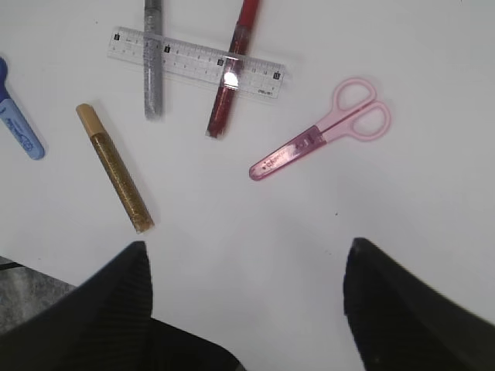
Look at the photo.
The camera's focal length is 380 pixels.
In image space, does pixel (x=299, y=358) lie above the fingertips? No
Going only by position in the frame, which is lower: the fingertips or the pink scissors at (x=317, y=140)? The fingertips
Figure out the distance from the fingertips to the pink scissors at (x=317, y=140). Approx. 0.205 metres
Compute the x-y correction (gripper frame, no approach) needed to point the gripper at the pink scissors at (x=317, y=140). 0.062 metres right, 0.032 metres down
